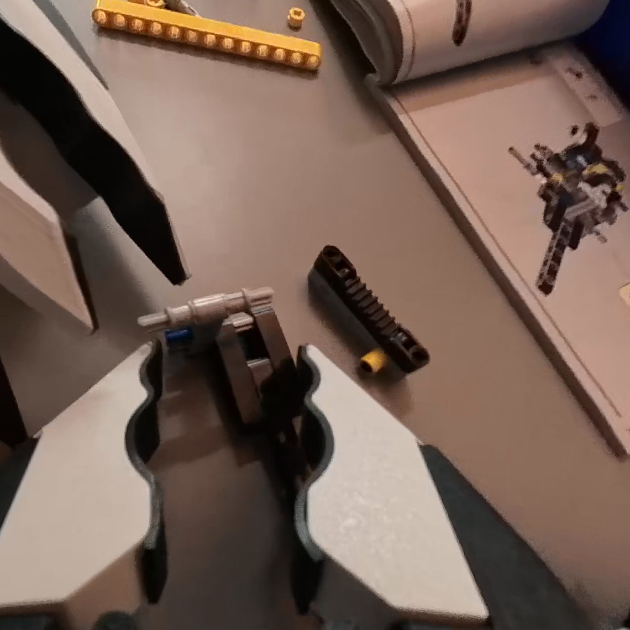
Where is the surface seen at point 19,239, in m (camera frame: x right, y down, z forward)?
(-0.064, -0.016, 0.089)

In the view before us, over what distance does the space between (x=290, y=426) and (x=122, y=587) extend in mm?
91

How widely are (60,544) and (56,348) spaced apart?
0.318 ft

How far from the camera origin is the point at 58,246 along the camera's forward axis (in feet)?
0.310

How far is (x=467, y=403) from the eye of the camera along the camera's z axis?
18.1cm

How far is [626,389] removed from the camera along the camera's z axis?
0.202 metres

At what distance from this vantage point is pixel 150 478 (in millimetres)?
75

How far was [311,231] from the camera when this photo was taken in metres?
0.194

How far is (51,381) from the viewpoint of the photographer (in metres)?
0.134

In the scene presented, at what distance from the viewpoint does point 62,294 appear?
9.4 cm

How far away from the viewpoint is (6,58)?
124 mm

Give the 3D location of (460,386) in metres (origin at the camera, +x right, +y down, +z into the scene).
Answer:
(0.055, 0.030, 0.183)

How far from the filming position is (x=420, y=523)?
0.245 ft

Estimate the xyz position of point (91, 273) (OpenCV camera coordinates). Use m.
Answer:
(-0.082, -0.015, 0.156)

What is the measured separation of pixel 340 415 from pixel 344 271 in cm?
8.0
